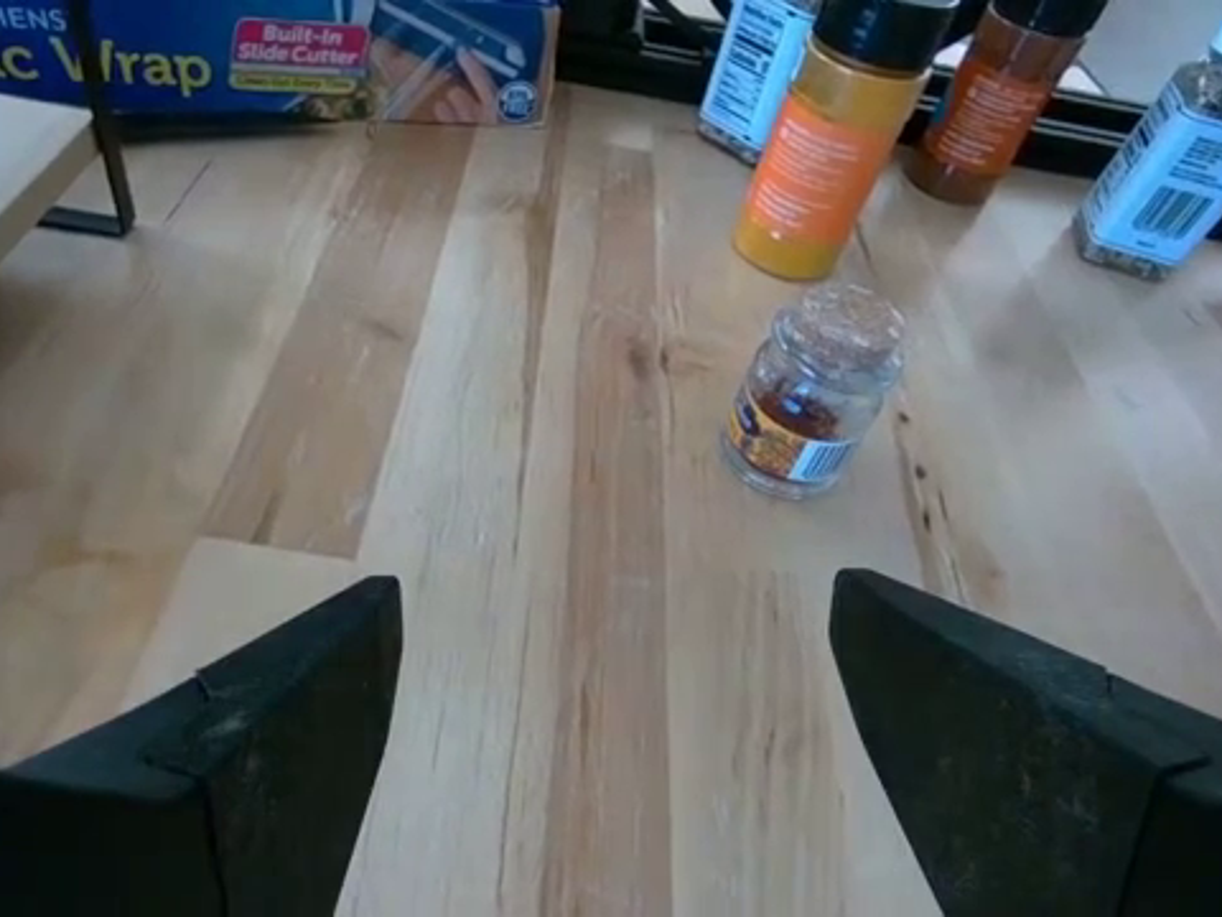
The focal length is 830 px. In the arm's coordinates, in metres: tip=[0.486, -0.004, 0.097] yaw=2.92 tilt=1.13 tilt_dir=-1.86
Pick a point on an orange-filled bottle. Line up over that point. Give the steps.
Orange-filled bottle: at (818, 187)
Spot straight below the gripper: (516, 871)
Error right in the image ≈ 0.108 m
Error up in the image ≈ 0.240 m
Image right, in the arm's axes = (cos(yaw), sin(yaw)) = (cos(2.92), sin(2.92)) = (-0.976, 0.220)
Image up, in the arm's axes = (-sin(yaw), cos(yaw)) = (-0.220, -0.976)
Move = error right * image right + error up * image up = 0.108 * (-0.976, 0.220) + 0.240 * (-0.220, -0.976) = (-0.158, -0.210) m
Goal = tip + move = (0.486, -0.004) + (-0.158, -0.210) = (0.328, -0.214) m
Length of the move = sqrt((-0.158)^2 + (-0.210)^2) = 0.263 m
Lined up to begin with (within 0.02 m)? 0.263 >= 0.02, so no
